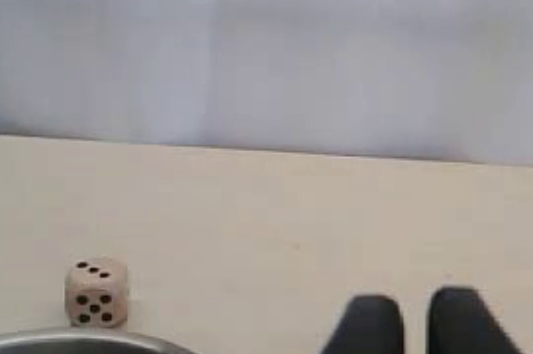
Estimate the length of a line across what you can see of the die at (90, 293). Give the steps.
Real size ≈ 3.1 cm
Opposite edges: (65, 293), (128, 293)
Size in the image = 128 − 65 = 63 px
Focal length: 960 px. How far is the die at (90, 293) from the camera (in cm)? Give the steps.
Depth = focal length × real size ÷ size in the image = 960 × 3.1 ÷ 63 = 47.2 cm
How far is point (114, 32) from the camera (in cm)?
68.5
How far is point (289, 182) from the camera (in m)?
0.678
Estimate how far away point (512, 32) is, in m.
0.669
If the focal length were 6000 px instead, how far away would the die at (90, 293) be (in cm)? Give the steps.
Depth = focal length × real size ÷ size in the image = 6000 × 3.1 ÷ 63 = 295.2 cm
